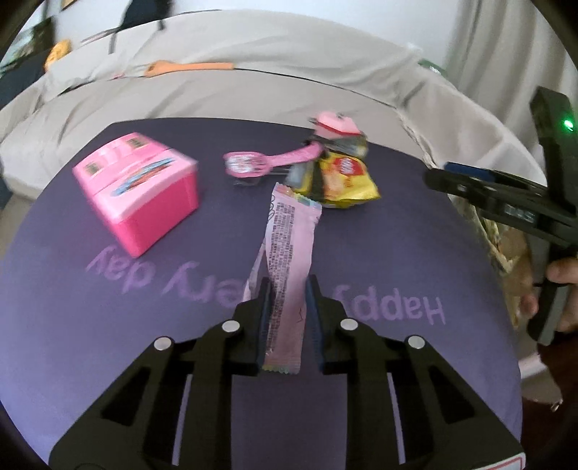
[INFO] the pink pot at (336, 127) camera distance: 27.3 centimetres
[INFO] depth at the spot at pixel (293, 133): 30.8 centimetres
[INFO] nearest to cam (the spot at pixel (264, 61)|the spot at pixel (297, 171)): the spot at pixel (297, 171)
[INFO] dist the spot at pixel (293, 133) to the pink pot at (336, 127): 6.8 centimetres
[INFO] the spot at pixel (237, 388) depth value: 9.7 centimetres
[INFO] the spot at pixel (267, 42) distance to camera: 62.1 centimetres
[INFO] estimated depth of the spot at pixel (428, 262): 18.3 centimetres
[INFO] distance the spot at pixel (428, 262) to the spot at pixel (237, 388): 19.5 centimetres
